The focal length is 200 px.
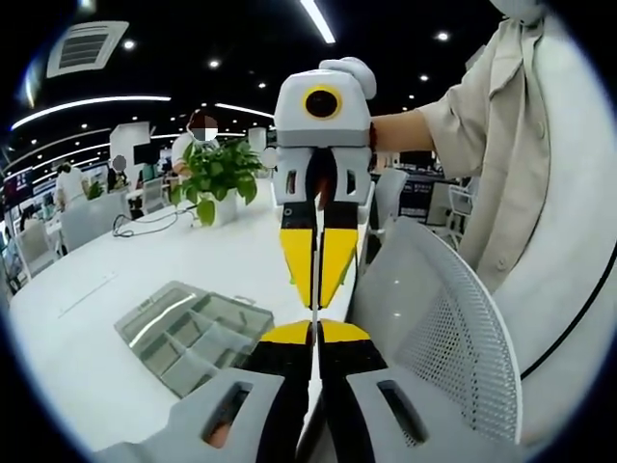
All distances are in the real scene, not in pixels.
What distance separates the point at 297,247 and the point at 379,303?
7.63 inches

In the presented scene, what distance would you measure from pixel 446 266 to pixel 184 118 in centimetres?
635.1

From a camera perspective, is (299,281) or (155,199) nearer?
(299,281)

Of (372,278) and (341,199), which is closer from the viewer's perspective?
(341,199)

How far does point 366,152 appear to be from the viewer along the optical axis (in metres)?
0.157

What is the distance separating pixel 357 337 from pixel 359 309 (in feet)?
0.767

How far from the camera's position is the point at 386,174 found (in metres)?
1.398

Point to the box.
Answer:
(132, 329)

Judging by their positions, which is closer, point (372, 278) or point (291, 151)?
point (291, 151)

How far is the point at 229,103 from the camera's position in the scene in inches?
168.37

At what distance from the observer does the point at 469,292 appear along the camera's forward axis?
4.64 inches

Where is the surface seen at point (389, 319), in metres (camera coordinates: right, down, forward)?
(0.093, 0.108, 0.218)

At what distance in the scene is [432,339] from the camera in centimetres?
14.0

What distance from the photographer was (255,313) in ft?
0.803

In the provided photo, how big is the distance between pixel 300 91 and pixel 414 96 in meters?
5.816

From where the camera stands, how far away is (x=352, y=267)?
1.402 feet

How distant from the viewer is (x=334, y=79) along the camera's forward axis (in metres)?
0.114

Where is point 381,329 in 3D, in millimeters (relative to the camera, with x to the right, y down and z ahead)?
(84, 122, 222)
